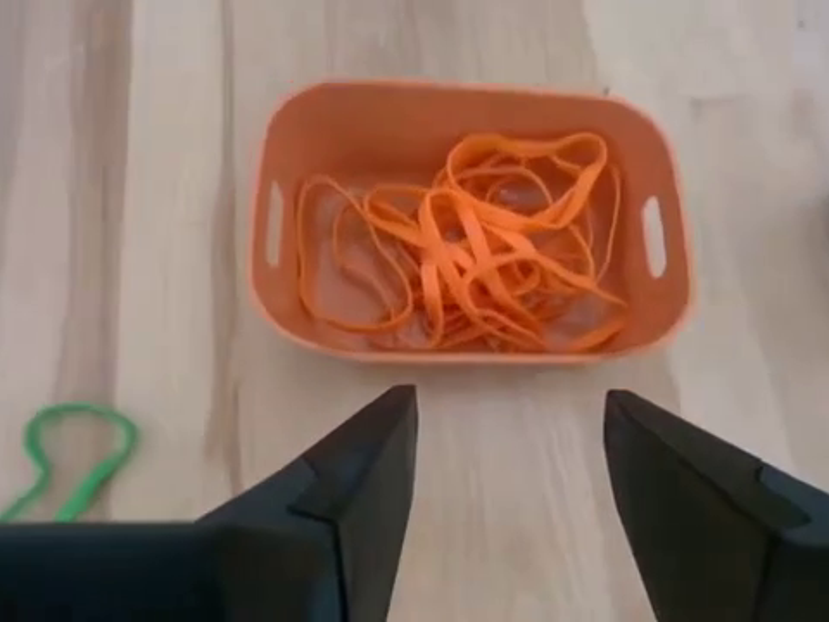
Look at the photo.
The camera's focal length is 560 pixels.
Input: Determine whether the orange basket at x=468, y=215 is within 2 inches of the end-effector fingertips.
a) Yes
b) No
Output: b) No
